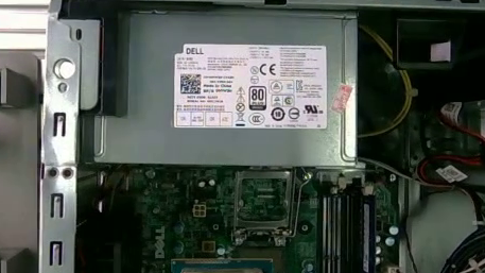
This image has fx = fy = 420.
Looking through the camera, the green motherboard at (x=198, y=190) is about 0.351 metres away.
Width-wise, the power supply at (x=226, y=89) comes in at 0.078 metres.
The vector from the power supply at (x=226, y=89) to the open socket at (x=264, y=203) has a length of 0.166 metres.
Physically, the power supply at (x=226, y=89) is about 0.116 metres in length.
